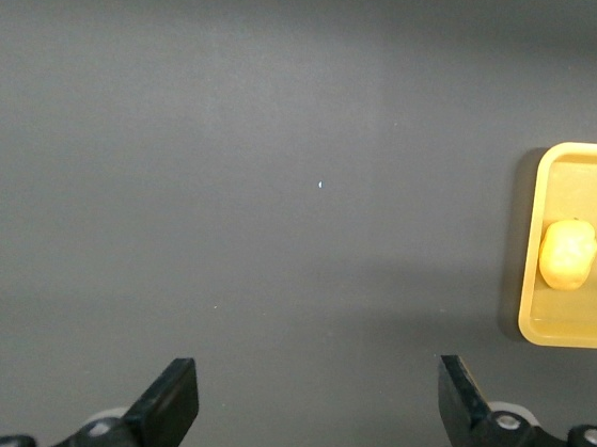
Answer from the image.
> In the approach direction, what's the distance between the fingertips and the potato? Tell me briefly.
The remaining forward travel before the fingers are even with the potato is 324 mm.
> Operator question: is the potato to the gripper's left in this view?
Nope
